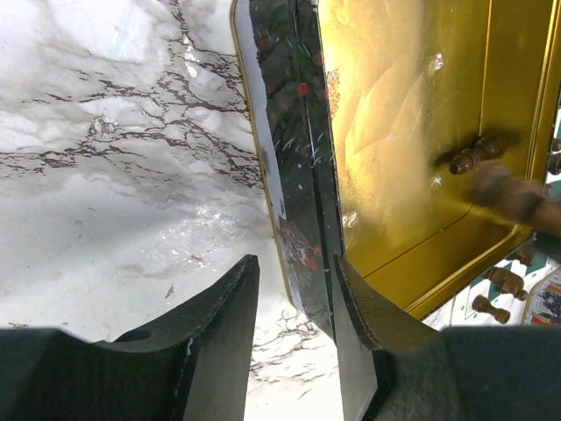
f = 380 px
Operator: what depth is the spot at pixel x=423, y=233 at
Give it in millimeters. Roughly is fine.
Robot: Approx. 261 mm
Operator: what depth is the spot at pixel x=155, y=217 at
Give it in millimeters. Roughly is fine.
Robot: Approx. 164 mm
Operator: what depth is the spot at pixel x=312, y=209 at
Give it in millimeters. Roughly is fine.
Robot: Approx. 152 mm
